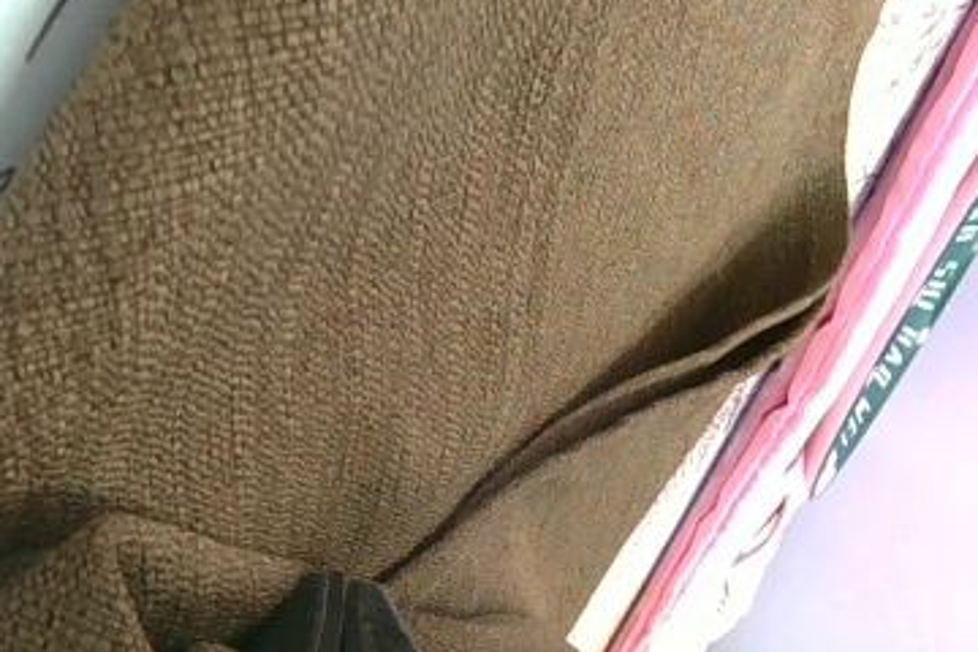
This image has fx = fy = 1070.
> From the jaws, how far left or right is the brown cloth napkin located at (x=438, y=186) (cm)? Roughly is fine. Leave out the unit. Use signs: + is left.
-1
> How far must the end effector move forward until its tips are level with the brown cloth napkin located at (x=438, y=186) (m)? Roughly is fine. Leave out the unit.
0.02
